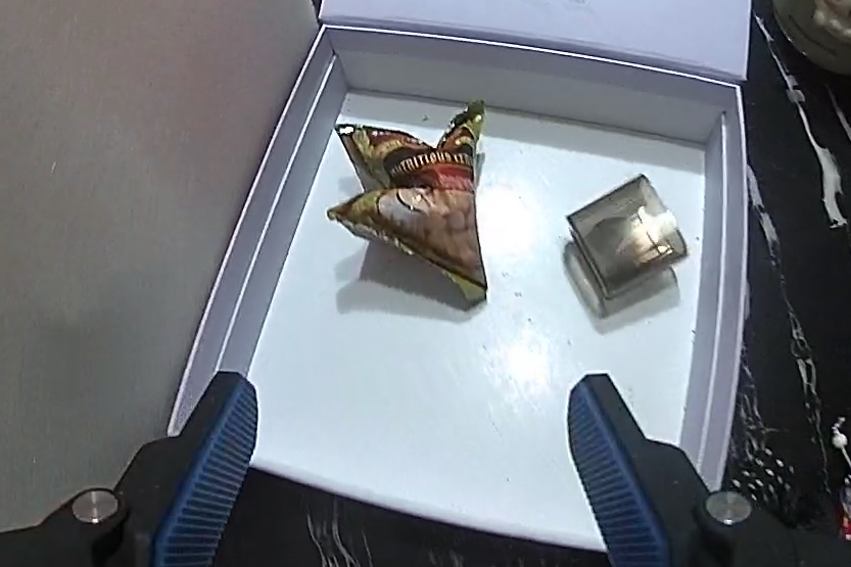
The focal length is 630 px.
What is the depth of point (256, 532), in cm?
27.3
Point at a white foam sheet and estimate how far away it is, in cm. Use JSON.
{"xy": [13, 166], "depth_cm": 14.7}
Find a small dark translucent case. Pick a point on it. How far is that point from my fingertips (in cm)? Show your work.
Where the fingertips would meet: at (412, 375), depth ≈ 13.1 cm
Small dark translucent case: at (626, 242), depth ≈ 28.7 cm
Ahead = object depth - fingertip depth = 28.7 - 13.1 = 15.6 cm
Right of the fingertips ≈ 10.1 cm
Down from the fingertips ≈ -2.0 cm
Total distance = sqrt(ahead^2 + right^2 + down^2) = sqrt(15.6^2 + 10.1^2 + (-2.0)^2) = 18.7 cm
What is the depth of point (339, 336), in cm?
31.1
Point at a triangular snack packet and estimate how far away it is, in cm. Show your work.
Pixel: (422, 206)
Edge pixels: (339, 203), (475, 202)
Apparent size = sqrt((475 - 339)^2 + (203 - 202)^2) = 136 px
True size ≈ 6.2 cm
Distance = focal length * true size / apparent size = 630 * 6.2 / 136 = 28.7 cm
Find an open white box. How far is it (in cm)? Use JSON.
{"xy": [504, 482], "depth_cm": 27.0}
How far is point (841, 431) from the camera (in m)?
0.254
